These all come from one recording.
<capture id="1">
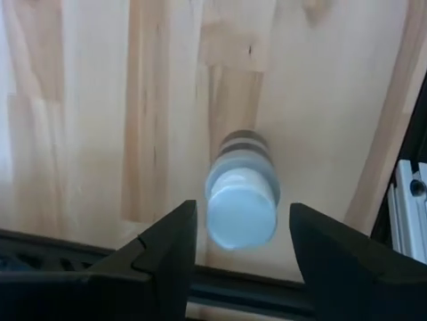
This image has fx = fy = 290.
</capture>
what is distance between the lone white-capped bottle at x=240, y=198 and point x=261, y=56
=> About 110 millimetres
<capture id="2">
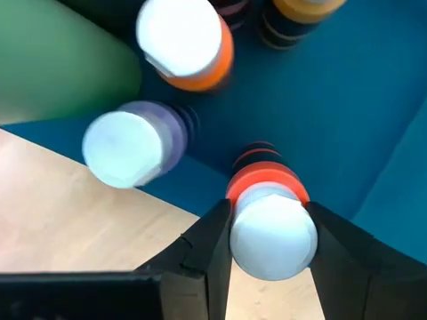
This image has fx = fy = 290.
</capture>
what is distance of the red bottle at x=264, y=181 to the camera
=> About 106 millimetres
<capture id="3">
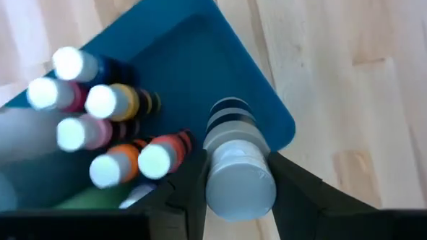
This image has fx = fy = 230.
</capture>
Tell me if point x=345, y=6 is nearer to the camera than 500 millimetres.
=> Yes
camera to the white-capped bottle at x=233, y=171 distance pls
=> About 83 millimetres
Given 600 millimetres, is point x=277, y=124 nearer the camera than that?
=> Yes
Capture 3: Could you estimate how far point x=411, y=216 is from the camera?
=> About 35 millimetres
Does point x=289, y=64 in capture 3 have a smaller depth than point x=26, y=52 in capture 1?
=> No
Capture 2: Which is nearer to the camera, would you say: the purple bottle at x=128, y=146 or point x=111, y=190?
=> The purple bottle at x=128, y=146
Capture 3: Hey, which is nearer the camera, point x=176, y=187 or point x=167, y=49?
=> Point x=176, y=187
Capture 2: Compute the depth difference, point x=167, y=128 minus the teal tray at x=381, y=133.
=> About -81 millimetres
